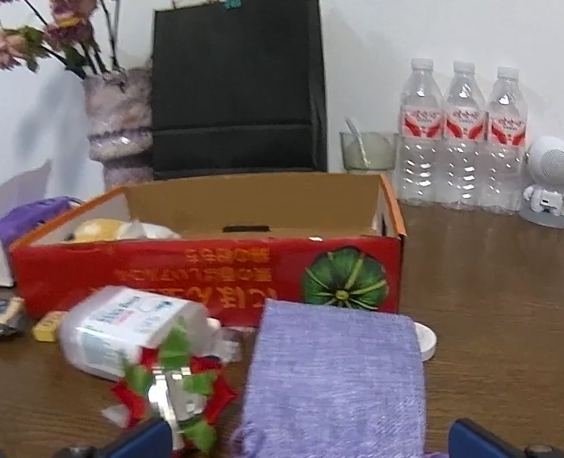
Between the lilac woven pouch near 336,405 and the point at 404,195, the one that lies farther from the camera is the point at 404,195.
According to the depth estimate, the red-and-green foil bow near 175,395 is 19.3 cm from the camera.
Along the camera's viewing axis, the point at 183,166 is 64.7 cm out.
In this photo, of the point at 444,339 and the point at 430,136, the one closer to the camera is the point at 444,339.
